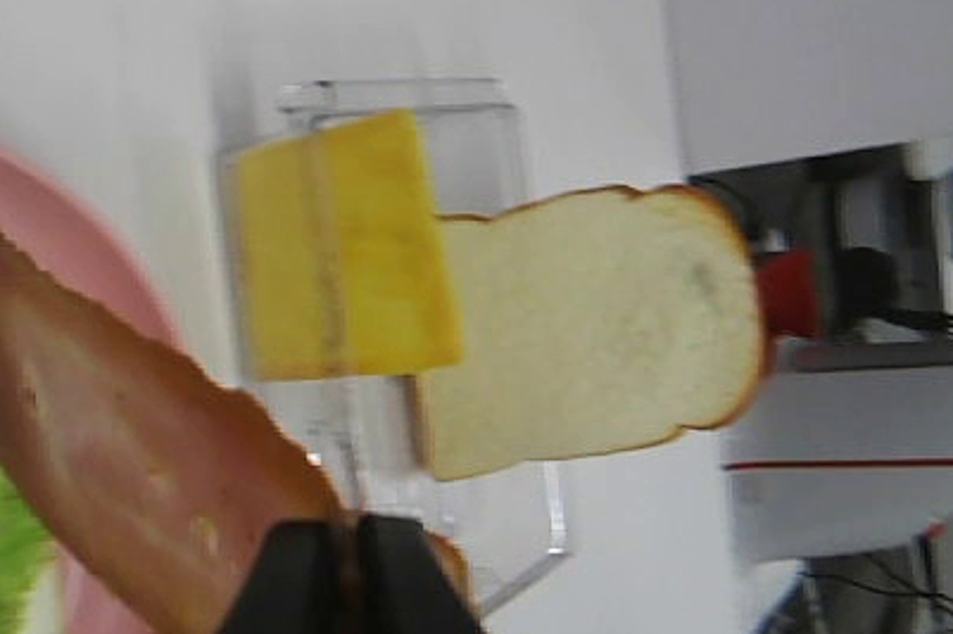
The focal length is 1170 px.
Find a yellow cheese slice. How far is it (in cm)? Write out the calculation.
Position in the image: (343, 257)
Edge pixels: (313, 133), (363, 374)
Apparent size = √((363 - 313)² + (374 - 133)²) = 246 px
Real size ≈ 7.8 cm
Depth = focal length · real size / apparent size = 1170 · 7.8 / 246 = 37.1 cm
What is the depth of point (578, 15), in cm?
62.0
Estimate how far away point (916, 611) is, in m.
3.10
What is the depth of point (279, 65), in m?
0.43
